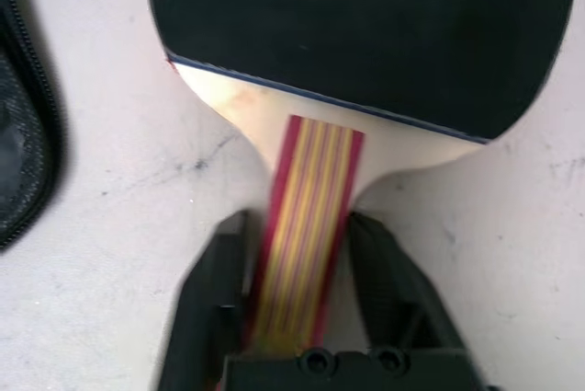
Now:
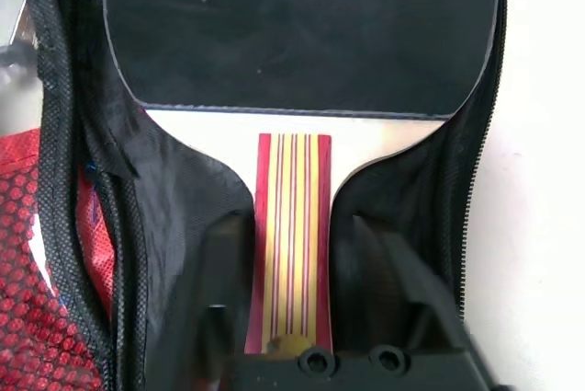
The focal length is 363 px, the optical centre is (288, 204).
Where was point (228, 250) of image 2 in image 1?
on the gripper
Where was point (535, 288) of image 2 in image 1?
[130, 56]
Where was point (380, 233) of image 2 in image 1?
on the gripper
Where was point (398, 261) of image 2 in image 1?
on the gripper
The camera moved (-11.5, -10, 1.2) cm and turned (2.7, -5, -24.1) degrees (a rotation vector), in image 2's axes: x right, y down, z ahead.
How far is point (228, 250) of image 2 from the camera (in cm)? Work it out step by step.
Same point in image 1: it moves with the camera, so can't triangulate
Depth ~ 9.9 cm
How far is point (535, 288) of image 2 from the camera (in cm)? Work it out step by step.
Same point in image 1: (130, 56)
Lens distortion: small
With the camera's turn undone = (130, 56) rotated by (-2.7, 5, 24.1) degrees = (235, 36)
Disparity in x = 235 - 535 = -300 px
Pixels from centre = 235 - 288 = -53 px
Depth = (focal length * move right - pixels from centre * move ahead) / disparity = (363 * (-11.5) - (-53) * 1.2) / (-300) = (-4174.5 - (-63.6)) / (-300) = -4110.9 / (-300) = 13.7 cm
